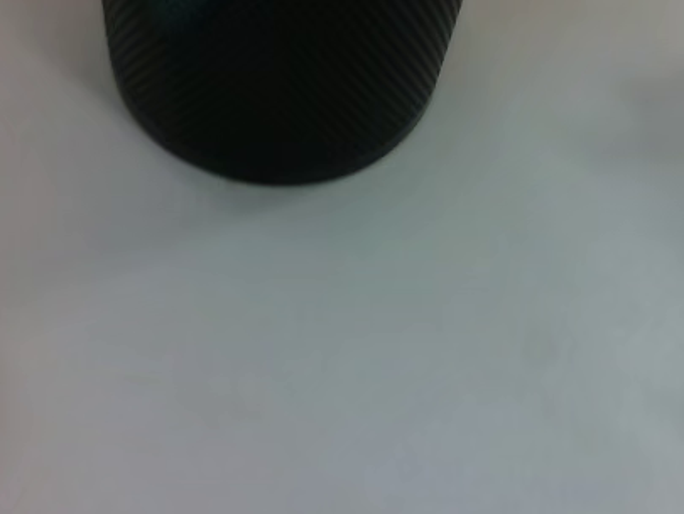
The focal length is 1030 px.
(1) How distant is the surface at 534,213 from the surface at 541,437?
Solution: Close to 5.3 centimeters.
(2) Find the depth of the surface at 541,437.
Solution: 21.6 centimeters or so.
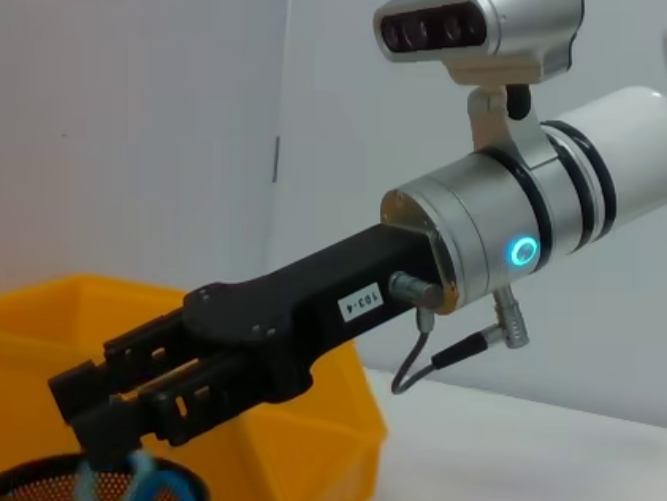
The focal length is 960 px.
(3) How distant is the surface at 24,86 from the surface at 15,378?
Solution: Close to 17.1 centimeters.
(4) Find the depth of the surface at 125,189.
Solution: 67.1 centimeters or so.
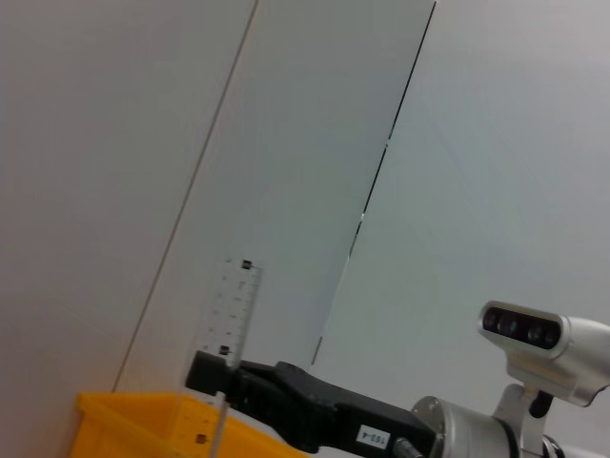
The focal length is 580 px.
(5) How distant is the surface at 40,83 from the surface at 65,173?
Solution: Close to 6.3 centimeters.
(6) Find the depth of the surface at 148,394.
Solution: 54.5 centimeters or so.
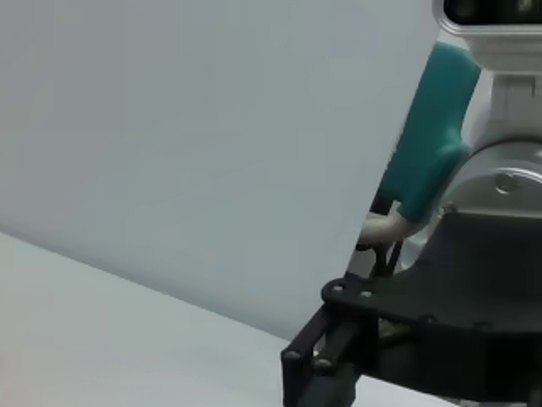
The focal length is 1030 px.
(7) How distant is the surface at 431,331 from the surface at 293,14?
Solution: Close to 44.2 centimeters.
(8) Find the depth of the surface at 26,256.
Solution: 76.5 centimeters or so.
